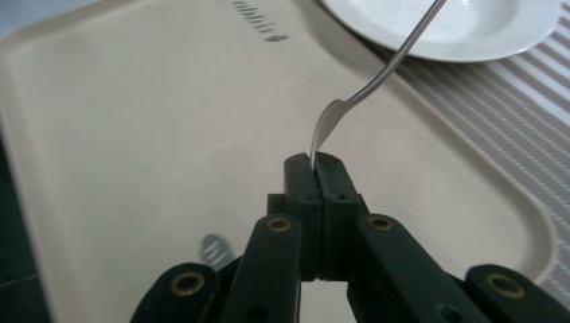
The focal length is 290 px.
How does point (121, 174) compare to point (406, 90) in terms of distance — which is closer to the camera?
point (121, 174)

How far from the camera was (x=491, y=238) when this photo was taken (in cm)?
18.3

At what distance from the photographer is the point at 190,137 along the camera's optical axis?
0.21 meters

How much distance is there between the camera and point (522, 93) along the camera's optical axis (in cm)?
24.1

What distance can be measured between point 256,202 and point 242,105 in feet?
0.26

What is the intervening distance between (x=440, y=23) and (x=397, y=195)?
18.3 centimetres

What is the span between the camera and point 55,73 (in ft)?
0.79

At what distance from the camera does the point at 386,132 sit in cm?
21.8

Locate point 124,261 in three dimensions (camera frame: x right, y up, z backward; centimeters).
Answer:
(-9.6, -6.0, -17.3)

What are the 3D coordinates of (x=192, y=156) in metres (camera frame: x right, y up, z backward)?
(-0.065, 0.003, -0.207)

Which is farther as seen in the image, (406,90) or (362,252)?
(406,90)

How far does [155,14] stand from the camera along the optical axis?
277 mm

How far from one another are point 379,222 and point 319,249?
0.72 inches

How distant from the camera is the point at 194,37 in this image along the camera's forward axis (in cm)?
26.4

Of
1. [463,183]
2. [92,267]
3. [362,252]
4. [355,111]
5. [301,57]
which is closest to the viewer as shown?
[362,252]

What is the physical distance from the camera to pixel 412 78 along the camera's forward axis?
9.69 inches

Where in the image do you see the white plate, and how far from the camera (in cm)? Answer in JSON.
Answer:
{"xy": [469, 26], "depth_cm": 26.7}

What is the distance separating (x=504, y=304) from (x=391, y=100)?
7.88 inches
